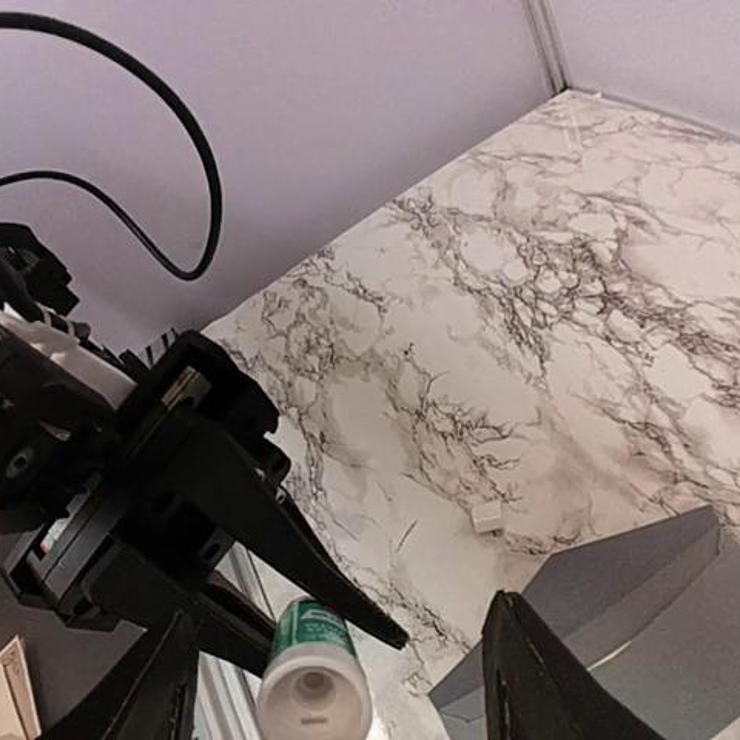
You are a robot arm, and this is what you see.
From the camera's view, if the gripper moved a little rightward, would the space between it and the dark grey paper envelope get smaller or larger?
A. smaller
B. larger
A
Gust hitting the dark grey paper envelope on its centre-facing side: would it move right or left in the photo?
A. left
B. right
B
